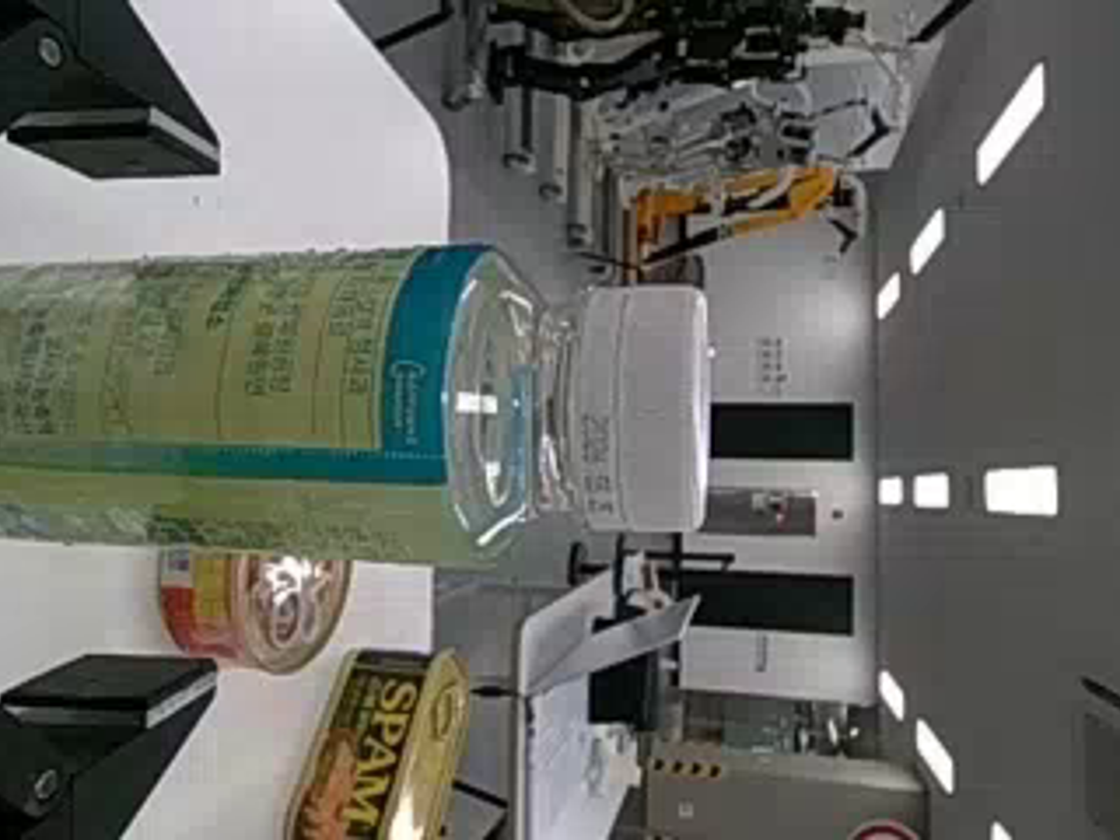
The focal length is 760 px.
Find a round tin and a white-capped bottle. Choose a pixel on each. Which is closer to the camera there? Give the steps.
Round tin: pixel (253, 614), depth ≈ 24.7 cm
White-capped bottle: pixel (229, 407), depth ≈ 11.3 cm
Comparison: 11.3 < 24.7
Closer: white-capped bottle
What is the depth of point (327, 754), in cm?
33.6
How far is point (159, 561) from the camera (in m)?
0.248
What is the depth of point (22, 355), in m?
0.121
